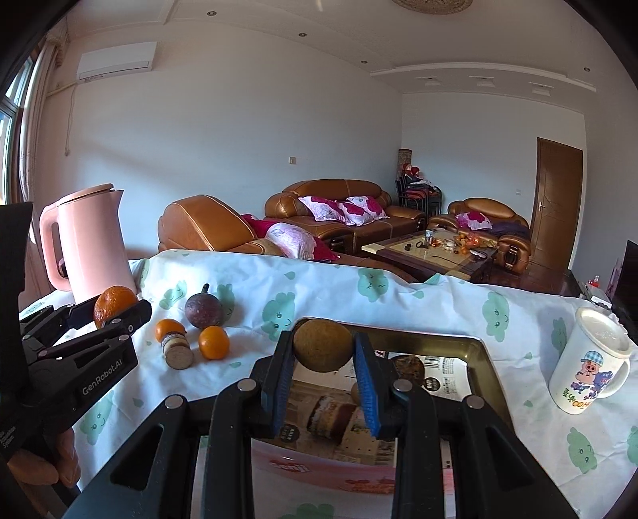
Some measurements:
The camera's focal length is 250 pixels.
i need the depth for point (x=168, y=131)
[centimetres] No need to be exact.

167

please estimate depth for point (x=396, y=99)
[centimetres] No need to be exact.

362

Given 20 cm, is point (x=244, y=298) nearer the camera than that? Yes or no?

no

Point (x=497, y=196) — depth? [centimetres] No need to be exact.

314

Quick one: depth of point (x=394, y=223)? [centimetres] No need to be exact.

291

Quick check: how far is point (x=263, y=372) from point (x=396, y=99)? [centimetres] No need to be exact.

507

